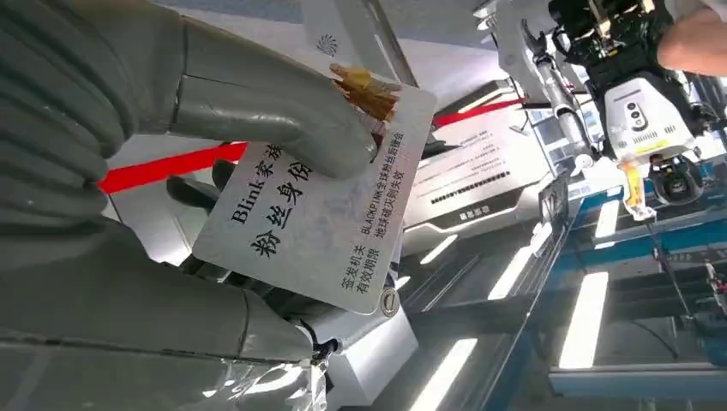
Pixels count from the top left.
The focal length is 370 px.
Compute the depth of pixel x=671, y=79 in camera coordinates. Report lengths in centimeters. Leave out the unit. 161.3
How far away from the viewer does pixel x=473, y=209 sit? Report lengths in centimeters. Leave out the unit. 867.5
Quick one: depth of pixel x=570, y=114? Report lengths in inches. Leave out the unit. 75.9
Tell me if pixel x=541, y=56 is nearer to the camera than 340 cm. yes
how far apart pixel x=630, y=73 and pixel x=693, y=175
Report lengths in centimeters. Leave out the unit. 61.6
